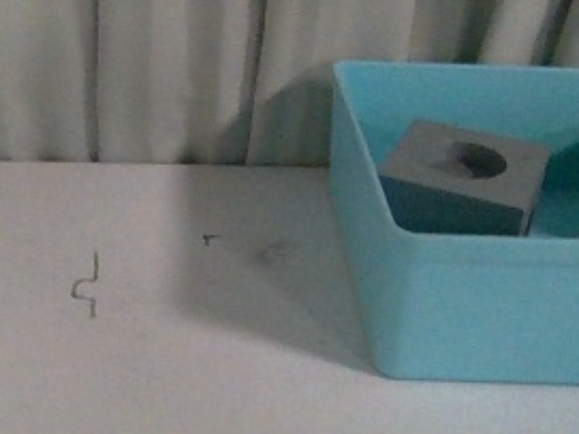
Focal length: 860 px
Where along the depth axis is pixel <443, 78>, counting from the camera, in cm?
The camera is 64.2 centimeters from pixel <443, 78>.
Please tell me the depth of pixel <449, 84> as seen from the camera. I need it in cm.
64.4 centimeters.
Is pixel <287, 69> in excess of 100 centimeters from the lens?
no
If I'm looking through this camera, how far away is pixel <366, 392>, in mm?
490 millimeters from the camera.
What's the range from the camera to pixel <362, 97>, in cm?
Its depth is about 64.2 centimeters.
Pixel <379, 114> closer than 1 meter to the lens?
yes
